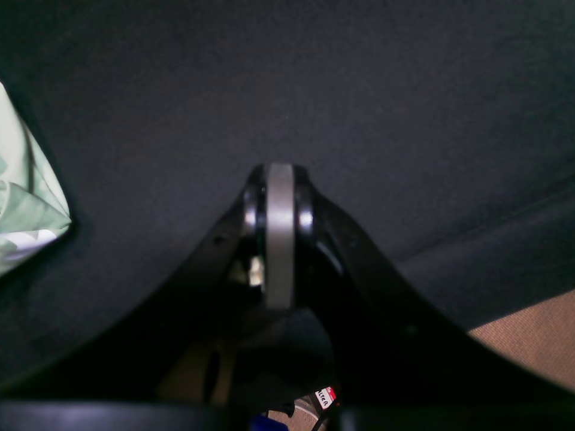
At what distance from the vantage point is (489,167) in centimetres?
20.6

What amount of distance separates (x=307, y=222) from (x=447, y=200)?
0.151 meters

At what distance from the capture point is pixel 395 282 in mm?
69

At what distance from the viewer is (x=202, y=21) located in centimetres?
20.6

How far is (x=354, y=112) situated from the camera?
207 millimetres

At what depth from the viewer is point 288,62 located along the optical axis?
206 millimetres

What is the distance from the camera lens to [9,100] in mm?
203

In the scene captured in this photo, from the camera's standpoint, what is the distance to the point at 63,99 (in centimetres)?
21.4

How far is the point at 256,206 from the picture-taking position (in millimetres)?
95

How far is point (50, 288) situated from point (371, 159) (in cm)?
23.4

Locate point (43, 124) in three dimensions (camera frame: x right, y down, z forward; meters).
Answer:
(-0.162, -0.060, 0.216)

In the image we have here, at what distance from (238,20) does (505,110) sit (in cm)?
17.5

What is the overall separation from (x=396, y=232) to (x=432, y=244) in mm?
24

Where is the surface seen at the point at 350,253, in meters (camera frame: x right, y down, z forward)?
(0.015, 0.009, 0.077)

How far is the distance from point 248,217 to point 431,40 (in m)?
0.183

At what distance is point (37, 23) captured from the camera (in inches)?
8.29

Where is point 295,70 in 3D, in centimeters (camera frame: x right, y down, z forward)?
(0.5, -9.1, 20.6)

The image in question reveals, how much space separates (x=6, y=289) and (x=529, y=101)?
0.368 metres
